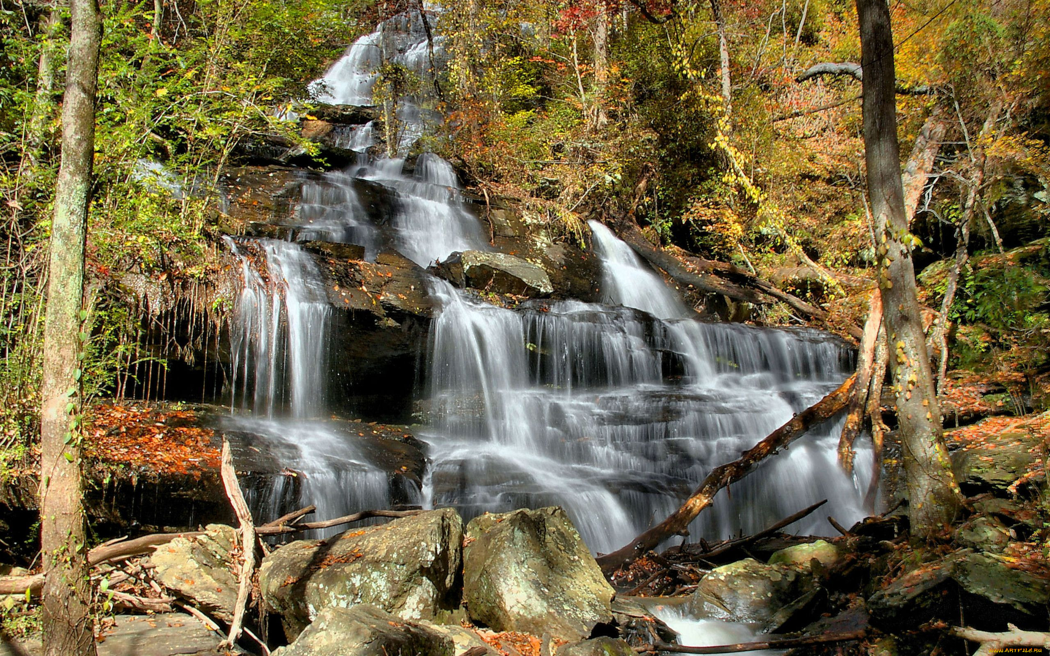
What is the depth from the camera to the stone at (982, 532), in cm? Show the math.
Edge pixels: (957, 529), (1008, 542)
True size parallel to the image plane ≈ 37.9 cm
Size in pixels = sqrt((1008 - 957)^2 + (542 - 529)^2) = 53 px
Focal length ≈ 590 px
Depth = focal length * true size / size in pixels = 590 * 37.9 / 53 = 421.9 cm
